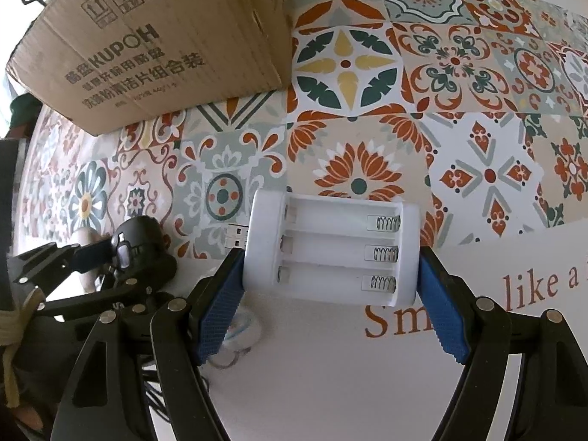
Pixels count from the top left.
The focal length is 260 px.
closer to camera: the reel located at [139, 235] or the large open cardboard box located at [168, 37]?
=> The large open cardboard box is closer.
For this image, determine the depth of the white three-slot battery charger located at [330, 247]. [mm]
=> The depth is 111 mm.
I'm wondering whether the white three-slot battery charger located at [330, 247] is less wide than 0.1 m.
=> Yep.
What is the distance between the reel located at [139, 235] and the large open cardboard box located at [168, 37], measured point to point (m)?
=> I get 0.129 m.
